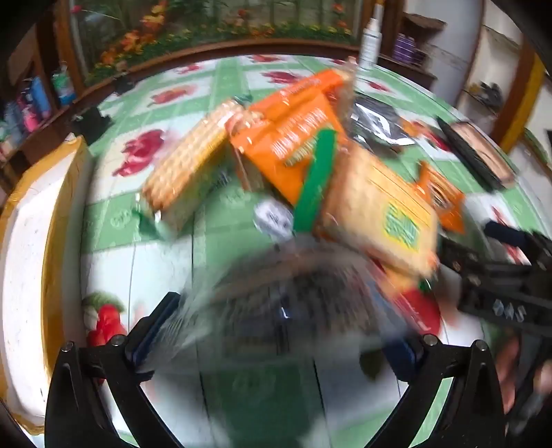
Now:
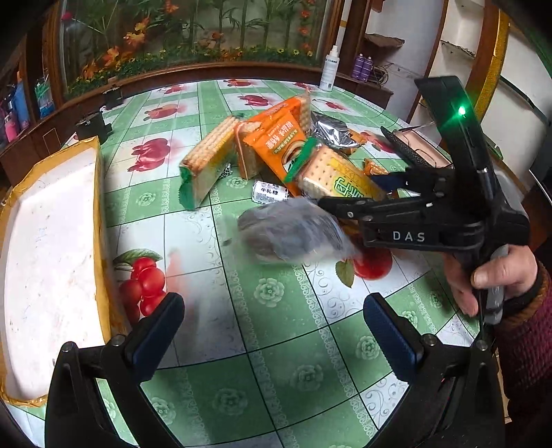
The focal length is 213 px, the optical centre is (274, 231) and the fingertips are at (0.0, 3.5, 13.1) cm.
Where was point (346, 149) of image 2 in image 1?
[397, 145]
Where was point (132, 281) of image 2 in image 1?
[97, 334]
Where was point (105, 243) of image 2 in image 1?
[68, 282]
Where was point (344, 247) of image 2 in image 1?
[379, 329]
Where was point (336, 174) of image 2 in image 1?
[383, 198]
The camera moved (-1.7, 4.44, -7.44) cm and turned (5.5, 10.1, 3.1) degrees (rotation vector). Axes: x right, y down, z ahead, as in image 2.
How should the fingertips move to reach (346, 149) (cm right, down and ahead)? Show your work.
Same point in image 1: (397, 145)
Lens distortion: too large to triangulate
Depth by eye ≈ 28.7 cm
Right of the camera ≈ 10.8 cm
Down from the camera ≈ -12.4 cm
Offset = (right, down, depth) − fingertips = (10.8, -12.4, 28.7) − (0.0, 3.5, 13.1) = (10.8, -15.9, 15.6) cm
Between the fingers? no
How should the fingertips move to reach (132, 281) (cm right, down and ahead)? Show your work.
Same point in image 1: (97, 334)
Lens distortion: too large to triangulate
Depth by eye ≈ 13.9 cm
Right of the camera ≈ -11.4 cm
Down from the camera ≈ 4.0 cm
Offset = (right, down, depth) − fingertips = (-11.4, 4.0, 13.9) − (0.0, 3.5, 13.1) = (-11.4, 0.5, 0.8) cm
Between the fingers? no
